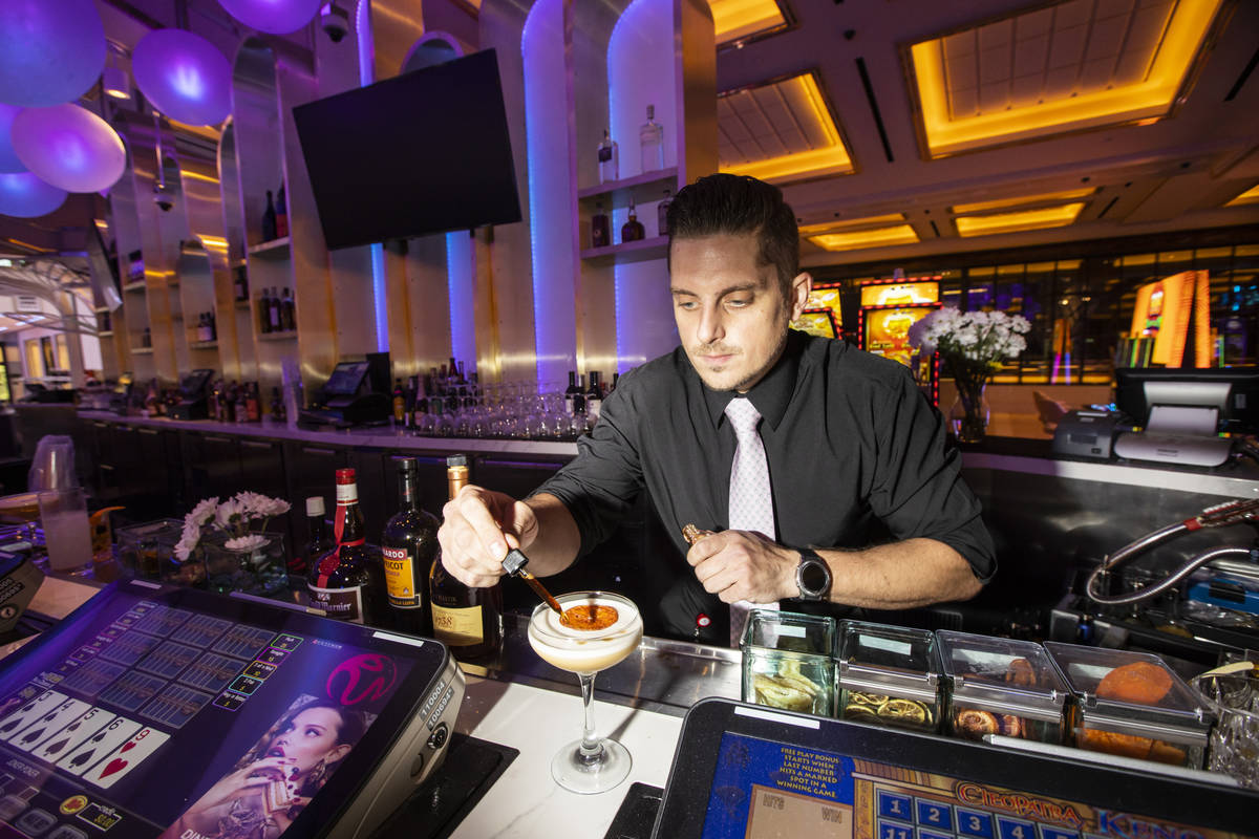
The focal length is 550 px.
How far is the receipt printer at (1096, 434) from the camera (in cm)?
237.3
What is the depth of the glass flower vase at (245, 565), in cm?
133.0
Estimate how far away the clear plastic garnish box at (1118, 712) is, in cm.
65.0
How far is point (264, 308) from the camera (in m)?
4.727
